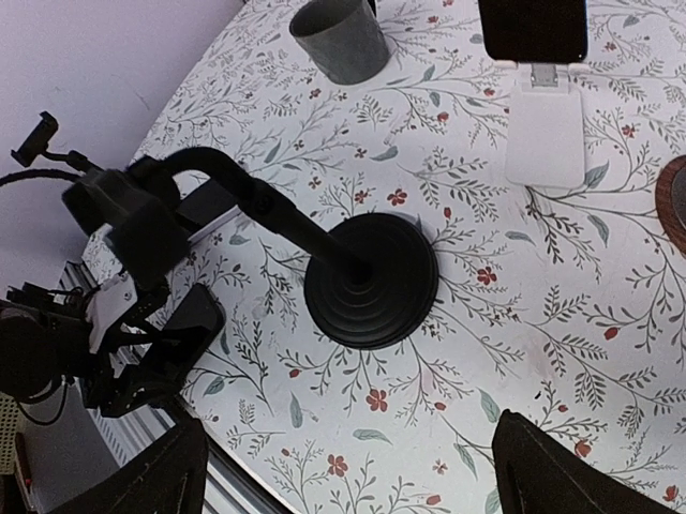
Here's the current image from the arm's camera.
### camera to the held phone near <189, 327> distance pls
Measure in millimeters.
approximately 365 mm

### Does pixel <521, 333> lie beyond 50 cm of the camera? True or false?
false

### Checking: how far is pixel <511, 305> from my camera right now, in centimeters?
approximately 23.9 cm

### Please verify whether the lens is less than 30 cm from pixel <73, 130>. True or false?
false

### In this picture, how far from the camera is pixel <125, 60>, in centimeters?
approximately 57.8 cm

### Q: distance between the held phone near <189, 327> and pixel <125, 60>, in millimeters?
approximately 588 mm

